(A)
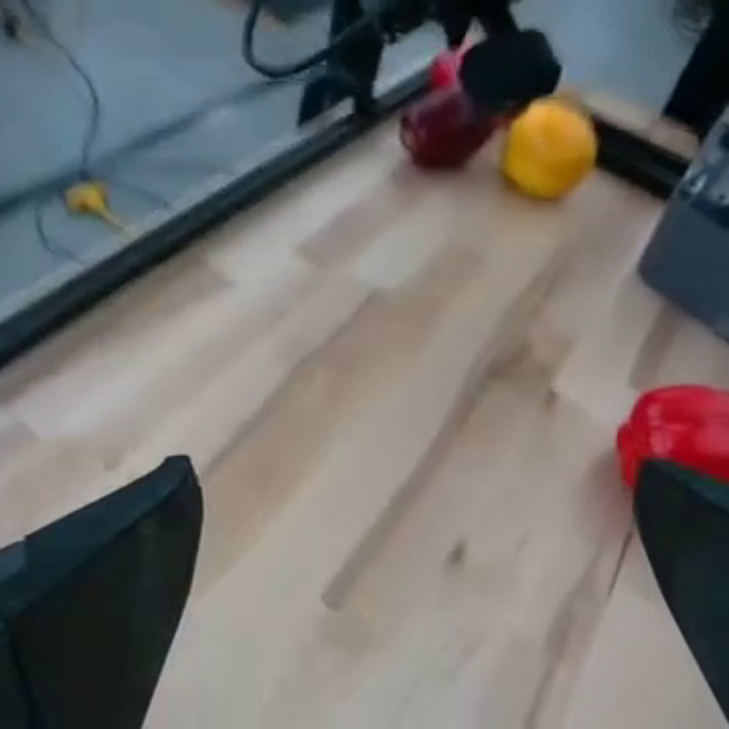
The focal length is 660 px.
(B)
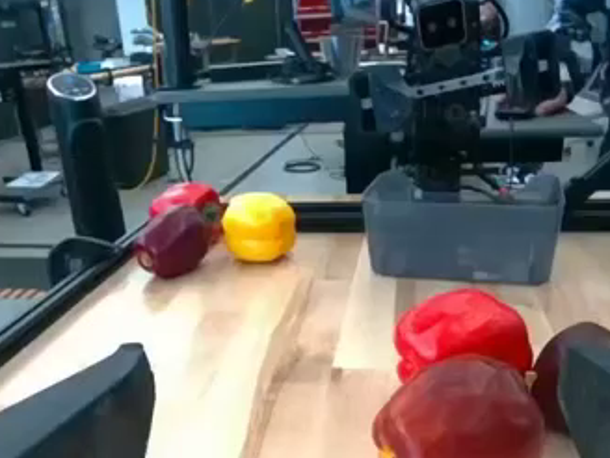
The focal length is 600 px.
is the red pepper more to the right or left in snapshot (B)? Right
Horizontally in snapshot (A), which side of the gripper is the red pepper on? Right
